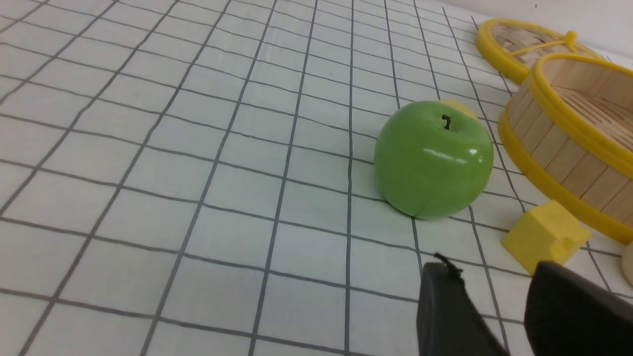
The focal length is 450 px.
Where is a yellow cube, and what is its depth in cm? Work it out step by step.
Location: (544, 238)
Edges: (520, 263), (570, 213)
Span in pixels = √((570 - 520)² + (263 - 213)²) = 71 px
Real span ≈ 5.0 cm
Depth = focal length × real span / span in pixels = 450 × 5.0 / 71 = 31.7 cm
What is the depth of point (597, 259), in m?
0.35
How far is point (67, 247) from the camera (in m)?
0.24
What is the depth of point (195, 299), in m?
0.24
